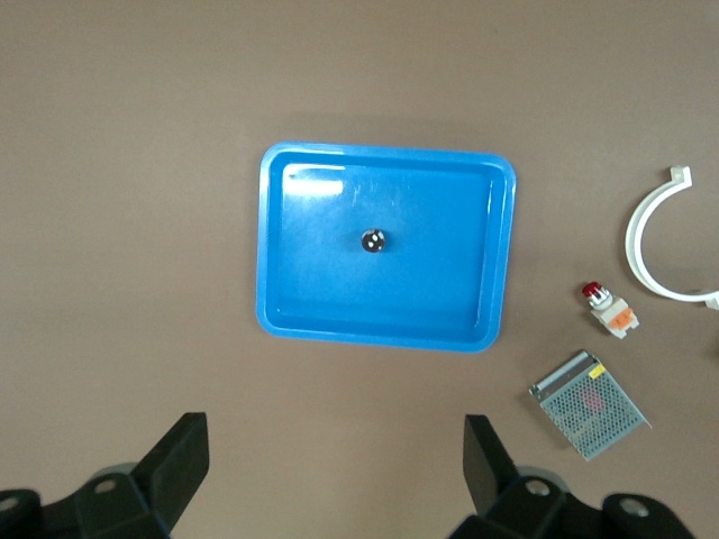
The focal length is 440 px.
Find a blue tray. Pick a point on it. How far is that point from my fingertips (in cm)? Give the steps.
Where the fingertips would meet: pixel (335, 438), depth ~ 16.4 cm
Blue tray: pixel (293, 303), depth ~ 62.4 cm
Forward = object depth - fingertip depth = 62.4 - 16.4 = 46.0 cm
Right of the fingertips ~ -8.9 cm
Down from the fingertips ~ -2.0 cm
Straight-line distance = sqrt(forward**2 + right**2 + down**2) = sqrt(46.0**2 + (-8.9)**2 + (-2.0)**2) = 46.9 cm
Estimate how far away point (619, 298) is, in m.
0.574
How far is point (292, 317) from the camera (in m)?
0.621
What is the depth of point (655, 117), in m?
0.563
